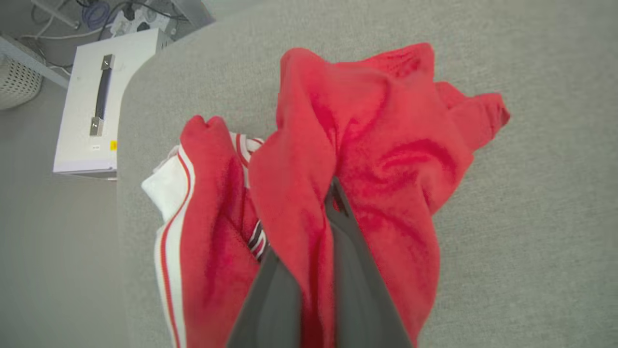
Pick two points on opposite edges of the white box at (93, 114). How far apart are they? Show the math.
Real size ≈ 34.6 cm
Edge pixels: (71, 173), (125, 34)
Apparent size = √((125 − 71)² + (173 − 34)²) = 149 px
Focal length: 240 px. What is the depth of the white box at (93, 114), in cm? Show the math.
Distance from the camera = focal length × real size ÷ apparent size = 240 × 34.6 ÷ 149 = 55.7 cm
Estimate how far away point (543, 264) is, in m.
0.153
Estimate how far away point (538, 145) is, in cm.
16.5
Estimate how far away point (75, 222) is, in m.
0.710
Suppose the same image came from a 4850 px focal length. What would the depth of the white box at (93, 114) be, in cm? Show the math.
Distance from the camera = focal length × real size ÷ apparent size = 4850 × 34.6 ÷ 149 = 1126.2 cm
